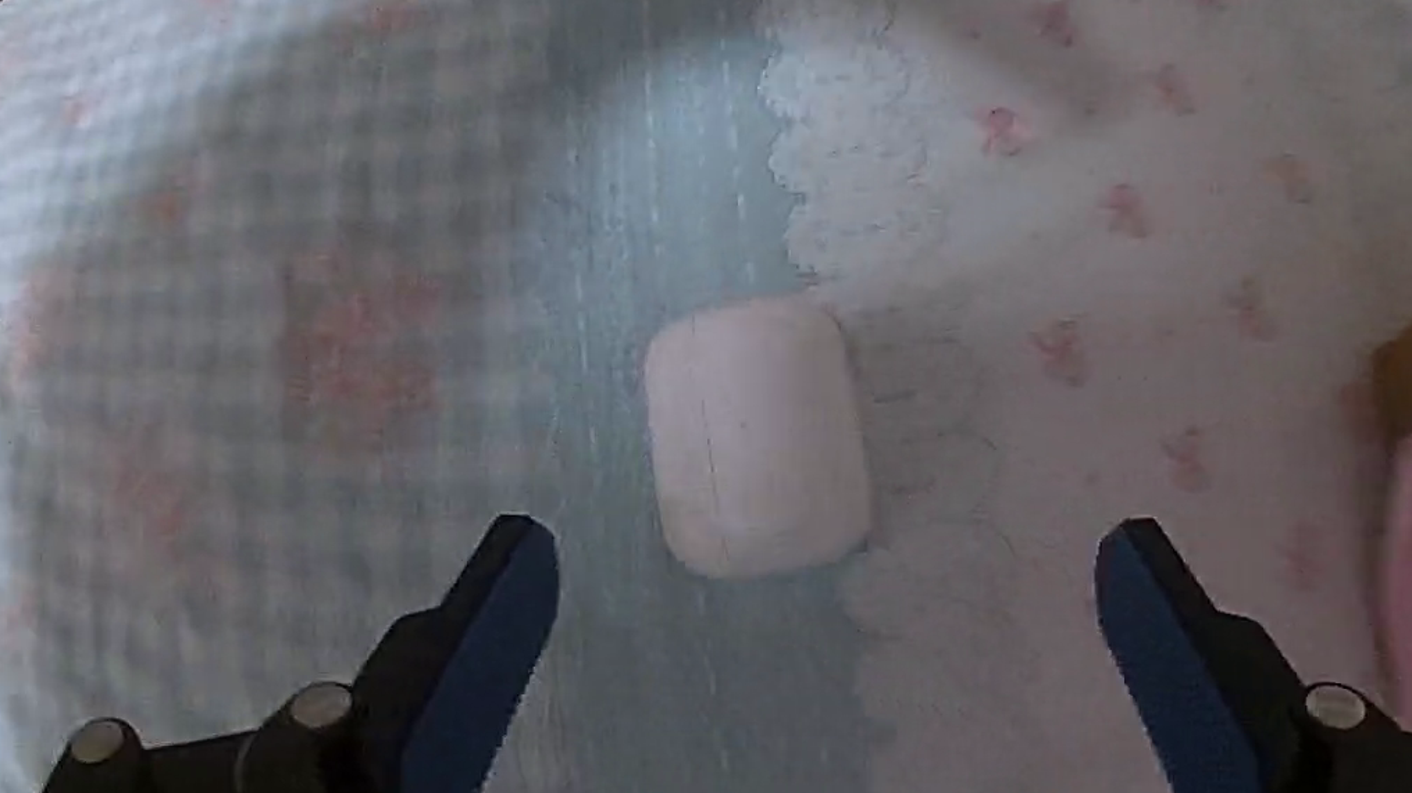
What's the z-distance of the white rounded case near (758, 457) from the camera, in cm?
Looks like 18.2 cm.
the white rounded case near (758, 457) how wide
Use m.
Around 0.047 m across.
